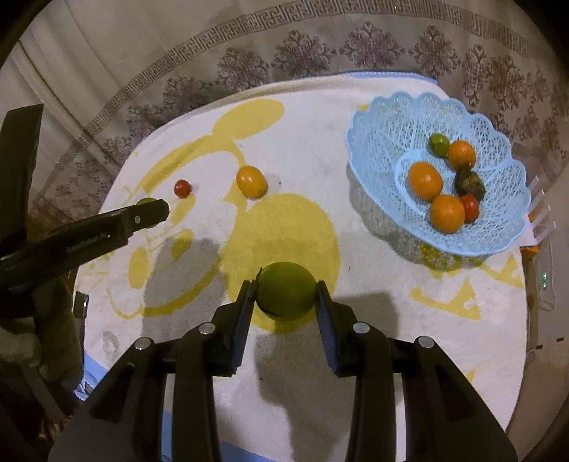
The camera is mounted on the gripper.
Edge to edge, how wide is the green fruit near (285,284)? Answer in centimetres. Something like 3.0 centimetres.
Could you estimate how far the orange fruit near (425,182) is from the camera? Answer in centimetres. The camera is 17.7 centimetres from the orange fruit near (425,182).
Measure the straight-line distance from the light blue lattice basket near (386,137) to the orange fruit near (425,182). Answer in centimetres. roughly 8.3 centimetres
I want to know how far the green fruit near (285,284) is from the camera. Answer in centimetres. 10.3 centimetres.
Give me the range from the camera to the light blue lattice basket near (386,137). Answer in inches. That's 8.8 inches.
